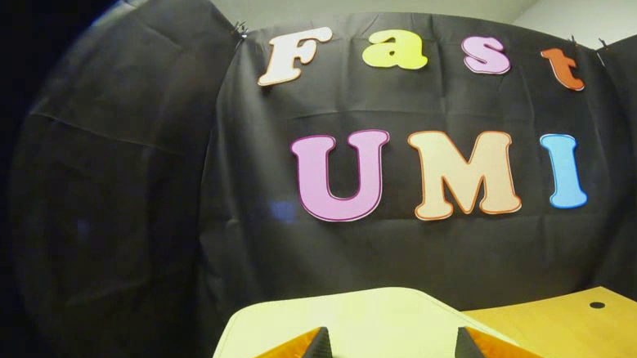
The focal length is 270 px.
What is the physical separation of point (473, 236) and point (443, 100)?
502 mm

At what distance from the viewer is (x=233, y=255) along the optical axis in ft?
2.657

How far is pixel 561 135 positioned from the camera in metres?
0.560

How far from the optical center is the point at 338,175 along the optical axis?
0.768m

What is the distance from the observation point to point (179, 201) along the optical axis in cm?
72.9

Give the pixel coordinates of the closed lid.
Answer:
(376, 346)

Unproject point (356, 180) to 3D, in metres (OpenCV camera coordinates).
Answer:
(0.112, 0.004, 0.750)

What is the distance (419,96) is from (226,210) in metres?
0.754

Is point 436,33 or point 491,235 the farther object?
point 436,33

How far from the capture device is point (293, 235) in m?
0.776

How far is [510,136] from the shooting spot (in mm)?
641

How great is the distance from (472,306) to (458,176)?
0.463 m

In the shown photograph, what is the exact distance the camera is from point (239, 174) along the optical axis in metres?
0.864

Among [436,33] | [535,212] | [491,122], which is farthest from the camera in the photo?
[436,33]

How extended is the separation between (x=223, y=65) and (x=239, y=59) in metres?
0.086

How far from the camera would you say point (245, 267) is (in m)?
0.799

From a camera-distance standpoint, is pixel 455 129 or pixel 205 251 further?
pixel 205 251

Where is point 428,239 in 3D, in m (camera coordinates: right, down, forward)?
(0.307, 0.191, 0.662)
